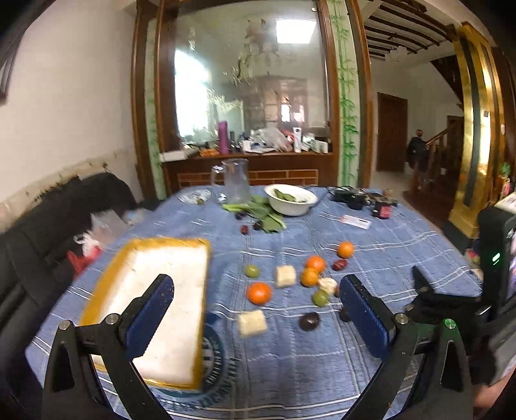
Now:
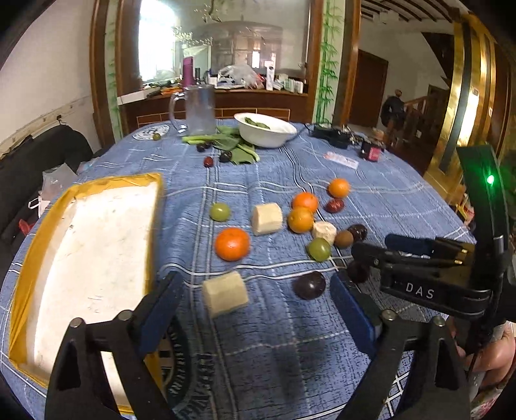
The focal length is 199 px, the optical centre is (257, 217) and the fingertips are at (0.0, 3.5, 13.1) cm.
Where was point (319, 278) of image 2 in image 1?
[316, 317]
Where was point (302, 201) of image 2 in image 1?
[312, 263]
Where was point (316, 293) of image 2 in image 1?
[313, 327]
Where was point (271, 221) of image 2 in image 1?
[287, 279]
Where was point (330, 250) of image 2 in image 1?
[328, 298]
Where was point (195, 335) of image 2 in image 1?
[230, 347]
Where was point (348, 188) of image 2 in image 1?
[353, 249]
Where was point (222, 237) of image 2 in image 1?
[252, 288]
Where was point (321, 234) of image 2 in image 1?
[323, 287]
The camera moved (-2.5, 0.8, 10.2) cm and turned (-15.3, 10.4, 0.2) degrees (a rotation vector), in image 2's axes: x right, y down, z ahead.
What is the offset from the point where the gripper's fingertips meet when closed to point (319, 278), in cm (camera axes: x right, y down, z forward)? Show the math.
Match in image 1: (316, 317)
Lens distortion: too large to triangulate
Depth ≈ 17.2 cm
Right of the camera ≈ 5.8 cm
Down from the camera ≈ 5.6 cm
Offset = (right, down, depth) - fingertips = (5.8, 5.6, 17.2) - (0.0, 3.5, 13.1) = (5.8, 2.1, 4.1) cm
Would closing now pinch that exact spot? no
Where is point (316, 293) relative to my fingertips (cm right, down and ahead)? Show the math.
Match in image 1: (313, 327)
Lens distortion: too large to triangulate
Depth ≈ 16.5 cm
Right of the camera ≈ 5.4 cm
Down from the camera ≈ 6.9 cm
Offset = (right, down, depth) - fingertips = (5.4, 6.9, 16.5) - (0.0, 3.5, 13.1) = (5.4, 3.4, 3.4) cm
Would closing now pinch that exact spot? no
